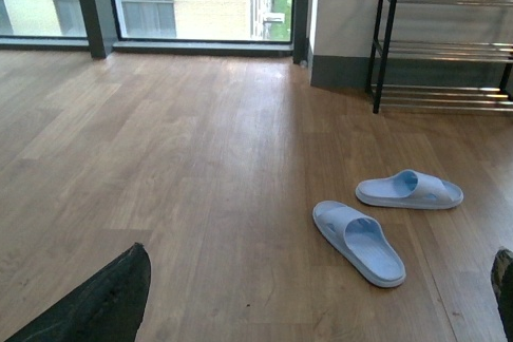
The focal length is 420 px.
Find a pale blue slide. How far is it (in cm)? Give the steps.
Location: (354, 232)
Edge pixels: (323, 202), (402, 281)
Size in pixels = sqrt((402 - 323)^2 + (281 - 202)^2) = 112 px
Actual size ≈ 23.3 cm
Depth = focal length * actual size / size in pixels = 420 * 23.3 / 112 = 87.4 cm
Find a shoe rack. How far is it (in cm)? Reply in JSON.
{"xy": [388, 95], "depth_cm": 151.7}
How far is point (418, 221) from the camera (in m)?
0.899
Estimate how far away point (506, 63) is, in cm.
154.9
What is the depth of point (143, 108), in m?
1.401
